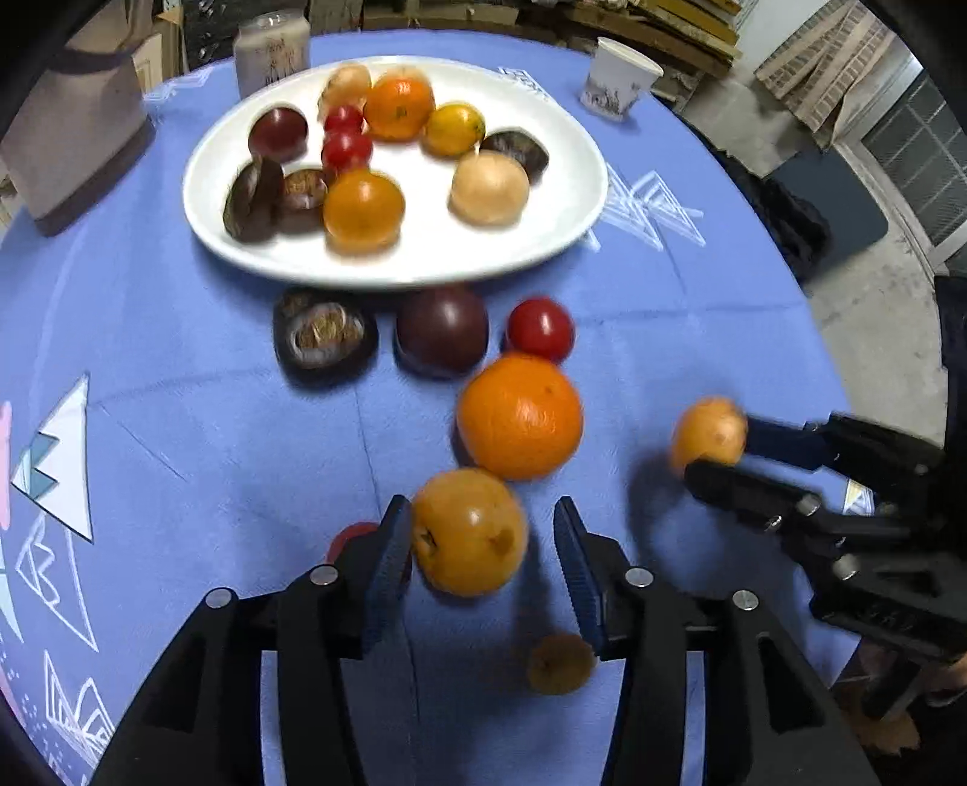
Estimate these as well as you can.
Q1. To crop the red tomato @ 540,330 out of this picture while leaving the dark brown fruit @ 324,336 in, which edge, left or right, should the crop come from?
A1. right

Q2. If the robot visits the dark brown fruit @ 324,336 first and then the red tomato @ 540,330, which way does it travel between them, right or left?
A2. right

